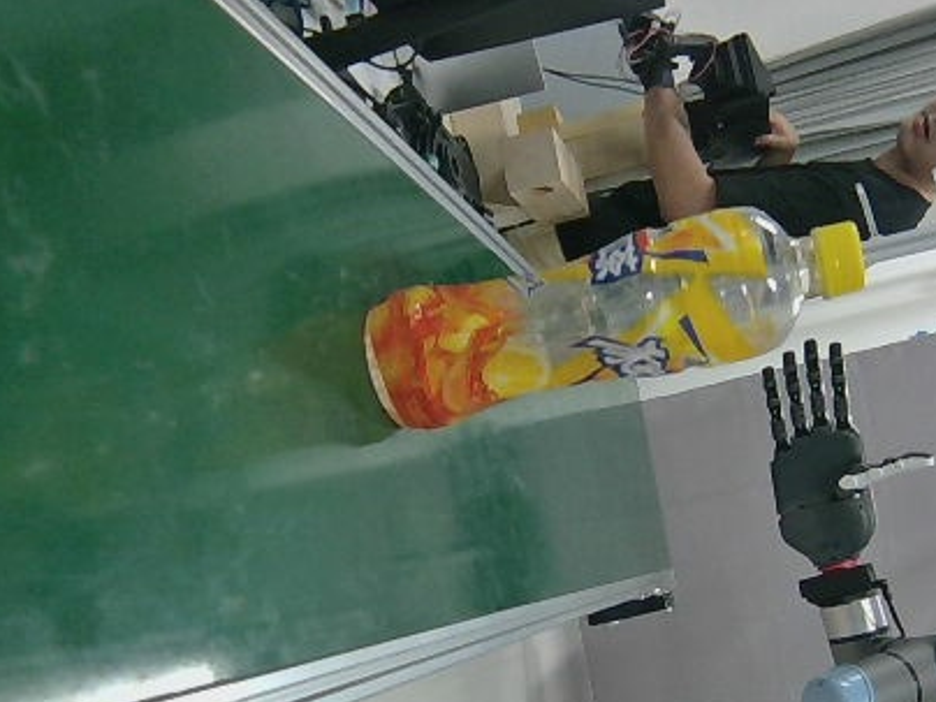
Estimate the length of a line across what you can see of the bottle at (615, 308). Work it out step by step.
Actual size ≈ 6.0 cm
Edges: (601, 251), (632, 377)
Size in pixels = √((632 − 601)² + (377 − 251)²) = 130 px
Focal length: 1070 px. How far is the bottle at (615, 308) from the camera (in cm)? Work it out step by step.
Distance from the camera = focal length × actual size ÷ size in pixels = 1070 × 6.0 ÷ 130 = 49.4 cm
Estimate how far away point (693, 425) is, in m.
1.646
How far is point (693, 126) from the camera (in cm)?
204.1
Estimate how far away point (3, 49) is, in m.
0.256
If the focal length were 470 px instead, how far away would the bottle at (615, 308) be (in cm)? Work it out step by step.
Distance from the camera = focal length × actual size ÷ size in pixels = 470 × 6.0 ÷ 130 = 21.7 cm
